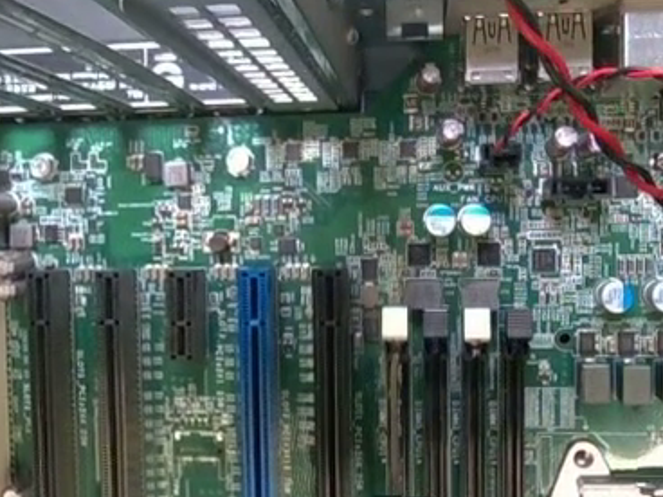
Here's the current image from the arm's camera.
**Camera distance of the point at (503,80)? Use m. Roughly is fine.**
0.18 m.

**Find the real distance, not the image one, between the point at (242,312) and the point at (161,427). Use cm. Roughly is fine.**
5 cm.

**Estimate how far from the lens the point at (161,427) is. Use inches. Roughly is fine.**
8 in.

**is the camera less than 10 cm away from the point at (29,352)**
No.

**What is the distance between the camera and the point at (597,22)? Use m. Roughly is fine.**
0.17 m.

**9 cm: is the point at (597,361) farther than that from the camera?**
Yes.

